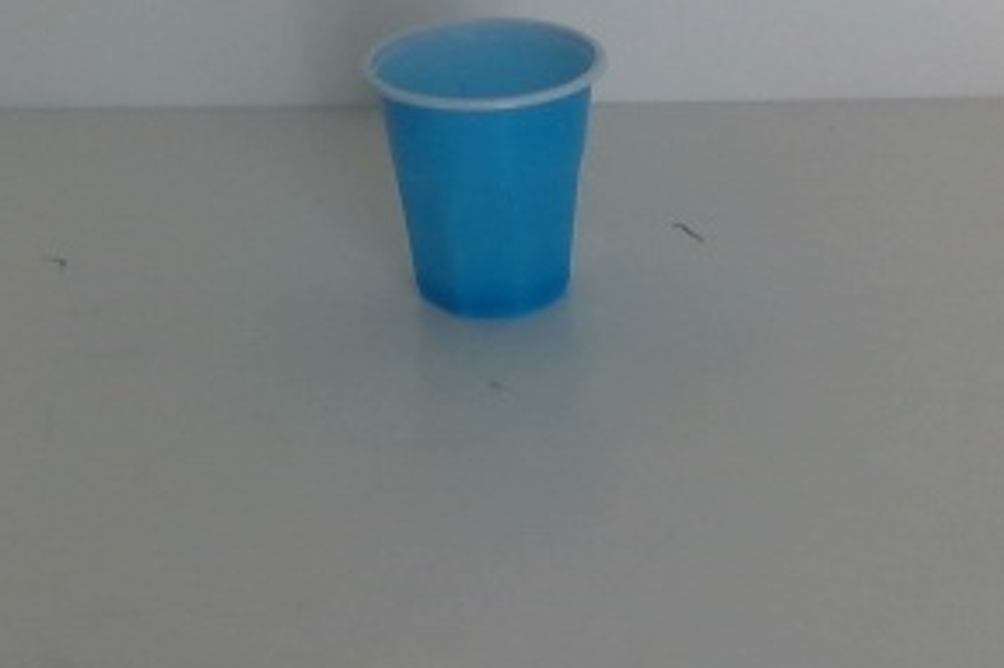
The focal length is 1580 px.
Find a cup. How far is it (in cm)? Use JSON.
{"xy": [488, 78], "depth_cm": 49.3}
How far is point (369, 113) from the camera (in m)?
0.638
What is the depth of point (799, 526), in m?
0.390
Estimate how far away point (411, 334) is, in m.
0.481
